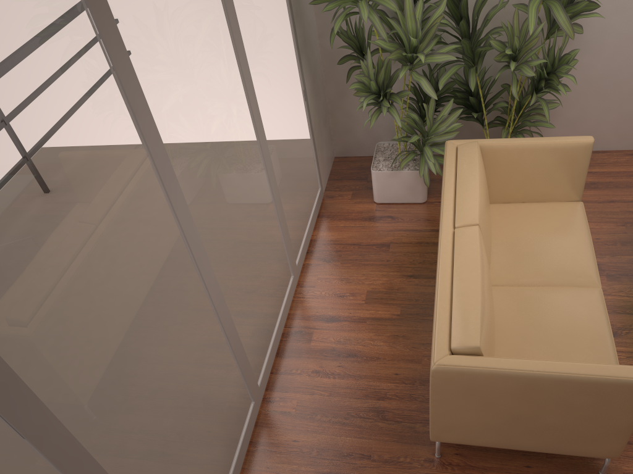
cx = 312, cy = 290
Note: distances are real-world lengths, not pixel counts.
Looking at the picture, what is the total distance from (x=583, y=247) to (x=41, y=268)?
2838 millimetres

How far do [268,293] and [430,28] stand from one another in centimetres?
182

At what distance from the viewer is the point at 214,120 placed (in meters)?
2.48

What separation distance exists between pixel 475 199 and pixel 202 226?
148cm

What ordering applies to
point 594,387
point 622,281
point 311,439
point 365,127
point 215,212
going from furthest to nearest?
point 365,127 > point 622,281 > point 311,439 > point 215,212 > point 594,387

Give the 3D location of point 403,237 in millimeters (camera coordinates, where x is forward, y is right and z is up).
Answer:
(4070, 682, 388)

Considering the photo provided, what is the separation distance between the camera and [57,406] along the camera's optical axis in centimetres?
154

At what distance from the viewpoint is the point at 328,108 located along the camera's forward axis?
465 cm

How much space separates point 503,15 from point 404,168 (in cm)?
124

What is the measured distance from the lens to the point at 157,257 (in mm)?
2037

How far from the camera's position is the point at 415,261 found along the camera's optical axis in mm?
3878

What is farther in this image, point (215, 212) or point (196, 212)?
point (215, 212)

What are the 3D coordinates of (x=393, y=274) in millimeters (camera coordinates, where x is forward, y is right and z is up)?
(3822, 567, 109)

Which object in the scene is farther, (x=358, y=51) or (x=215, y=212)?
(x=358, y=51)

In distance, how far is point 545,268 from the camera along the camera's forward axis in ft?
10.1

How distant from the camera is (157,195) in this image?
6.63 ft

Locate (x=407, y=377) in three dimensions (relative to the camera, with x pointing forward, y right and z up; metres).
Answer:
(3.21, 0.56, -0.52)

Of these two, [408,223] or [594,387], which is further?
[408,223]

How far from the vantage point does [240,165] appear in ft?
9.15

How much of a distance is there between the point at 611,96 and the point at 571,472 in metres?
2.93

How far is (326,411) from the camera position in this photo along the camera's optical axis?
10.3ft

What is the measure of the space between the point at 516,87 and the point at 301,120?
1424mm

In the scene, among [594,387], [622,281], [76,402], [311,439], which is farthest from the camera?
[622,281]
